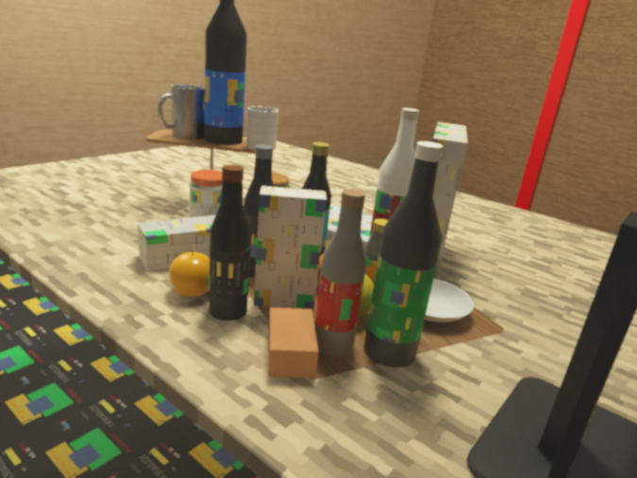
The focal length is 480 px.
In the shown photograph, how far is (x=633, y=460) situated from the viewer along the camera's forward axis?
546 millimetres

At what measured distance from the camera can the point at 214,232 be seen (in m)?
0.679

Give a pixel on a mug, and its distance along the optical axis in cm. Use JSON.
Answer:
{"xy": [185, 112], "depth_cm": 105.8}

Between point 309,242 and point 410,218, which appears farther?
point 309,242

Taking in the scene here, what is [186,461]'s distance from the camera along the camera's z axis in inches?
55.35

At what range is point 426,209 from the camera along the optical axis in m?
0.596

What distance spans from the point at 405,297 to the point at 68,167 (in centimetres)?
113.1

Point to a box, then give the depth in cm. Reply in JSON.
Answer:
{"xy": [292, 343], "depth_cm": 62.0}

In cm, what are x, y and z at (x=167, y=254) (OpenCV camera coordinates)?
(-26.9, 2.8, 84.7)

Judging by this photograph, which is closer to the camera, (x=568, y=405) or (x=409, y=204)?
(x=568, y=405)

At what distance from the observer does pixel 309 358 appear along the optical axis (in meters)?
0.614

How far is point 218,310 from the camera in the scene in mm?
722

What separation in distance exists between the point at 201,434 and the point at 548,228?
1184mm

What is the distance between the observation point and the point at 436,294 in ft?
2.817

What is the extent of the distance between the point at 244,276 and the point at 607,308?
45.6 centimetres

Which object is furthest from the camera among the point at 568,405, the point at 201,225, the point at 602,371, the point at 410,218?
the point at 201,225

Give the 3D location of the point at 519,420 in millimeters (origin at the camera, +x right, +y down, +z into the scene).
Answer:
(240, 217, 584)

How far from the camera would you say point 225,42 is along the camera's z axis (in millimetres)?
987

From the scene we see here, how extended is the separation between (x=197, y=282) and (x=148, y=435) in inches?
38.16
